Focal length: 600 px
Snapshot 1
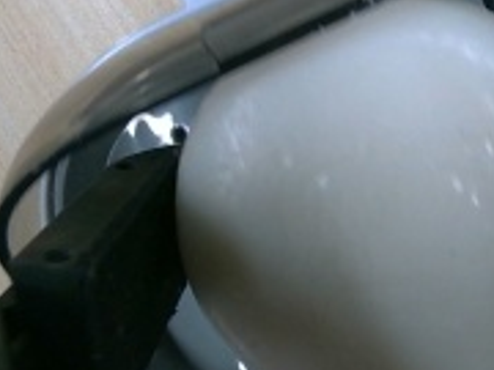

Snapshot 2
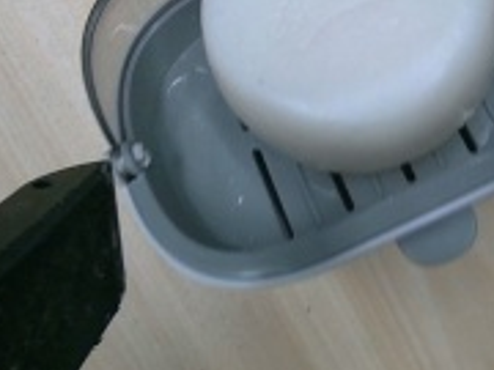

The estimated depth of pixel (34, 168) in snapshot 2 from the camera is 0.21 meters.
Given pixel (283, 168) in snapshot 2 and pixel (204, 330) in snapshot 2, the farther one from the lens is pixel (204, 330) in snapshot 2.
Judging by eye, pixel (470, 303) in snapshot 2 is 0.19 meters from the camera.
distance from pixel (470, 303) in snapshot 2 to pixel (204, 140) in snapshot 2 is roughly 0.10 meters
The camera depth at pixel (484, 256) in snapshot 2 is 0.19 meters.
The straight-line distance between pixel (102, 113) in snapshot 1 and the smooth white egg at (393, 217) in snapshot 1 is 0.05 meters.
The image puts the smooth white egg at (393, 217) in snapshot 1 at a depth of 0.07 meters.
